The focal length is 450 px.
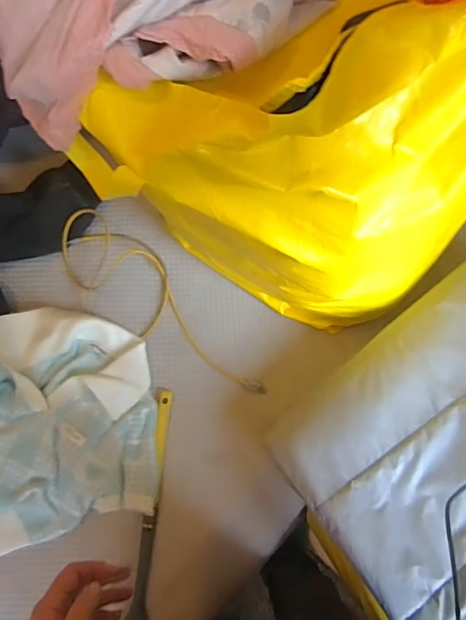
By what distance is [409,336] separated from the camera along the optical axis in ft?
2.373

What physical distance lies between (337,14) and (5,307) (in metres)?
0.741

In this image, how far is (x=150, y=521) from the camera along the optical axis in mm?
786

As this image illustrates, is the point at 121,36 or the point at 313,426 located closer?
the point at 121,36

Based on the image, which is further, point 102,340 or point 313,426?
point 102,340

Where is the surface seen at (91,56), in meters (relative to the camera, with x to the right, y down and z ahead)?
(-0.130, -0.232, 0.428)

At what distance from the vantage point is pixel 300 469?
2.158 ft

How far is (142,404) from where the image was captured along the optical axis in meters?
0.824

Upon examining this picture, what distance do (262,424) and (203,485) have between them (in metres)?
0.149

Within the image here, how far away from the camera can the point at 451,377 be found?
0.666 m

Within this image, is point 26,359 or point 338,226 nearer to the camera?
point 338,226

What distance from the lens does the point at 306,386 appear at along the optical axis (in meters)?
0.834

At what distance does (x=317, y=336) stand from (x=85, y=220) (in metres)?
0.513

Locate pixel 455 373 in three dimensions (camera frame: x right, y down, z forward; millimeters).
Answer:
(332, 95, 667)

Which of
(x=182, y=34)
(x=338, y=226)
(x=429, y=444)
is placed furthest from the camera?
(x=429, y=444)

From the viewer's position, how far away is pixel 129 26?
41.2cm

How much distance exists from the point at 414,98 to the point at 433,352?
0.403 meters

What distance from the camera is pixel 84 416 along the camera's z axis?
0.810 metres

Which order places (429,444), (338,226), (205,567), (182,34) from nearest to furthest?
(182,34) < (338,226) < (429,444) < (205,567)

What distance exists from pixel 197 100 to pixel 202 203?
10.1 centimetres

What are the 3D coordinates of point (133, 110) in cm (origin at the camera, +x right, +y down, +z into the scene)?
(-9.5, -19.1, 44.5)

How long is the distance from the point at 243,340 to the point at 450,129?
1.666ft

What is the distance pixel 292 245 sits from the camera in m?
0.507
